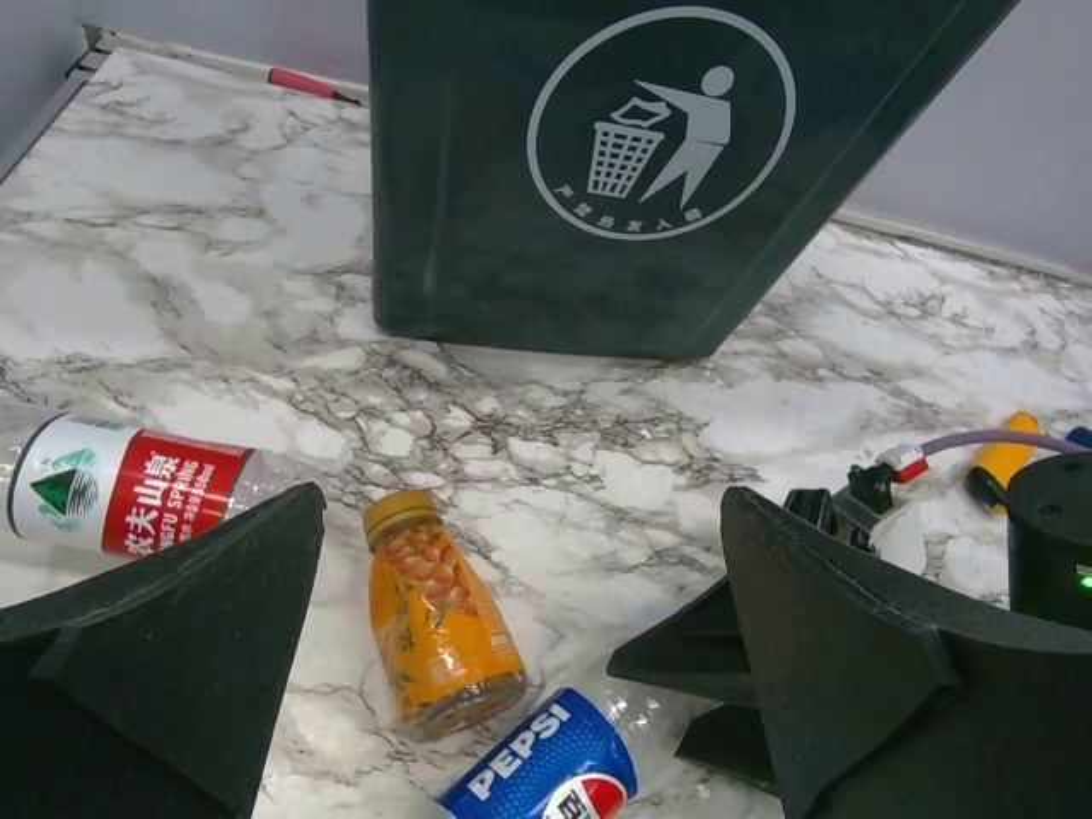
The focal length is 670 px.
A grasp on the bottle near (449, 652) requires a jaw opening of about 6 centimeters.
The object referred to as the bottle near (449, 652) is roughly 12 centimeters long.
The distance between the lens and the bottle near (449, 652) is 29 centimeters.
